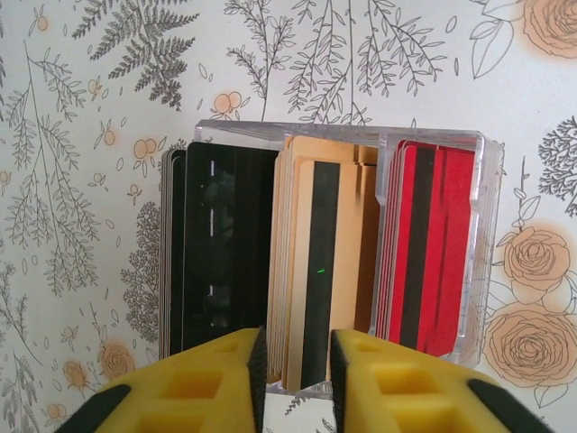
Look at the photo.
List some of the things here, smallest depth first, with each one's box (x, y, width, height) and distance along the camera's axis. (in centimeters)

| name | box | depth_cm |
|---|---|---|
| black card | [182, 143, 96, 207] | 12.5 |
| clear plastic tray | [195, 120, 308, 247] | 15.2 |

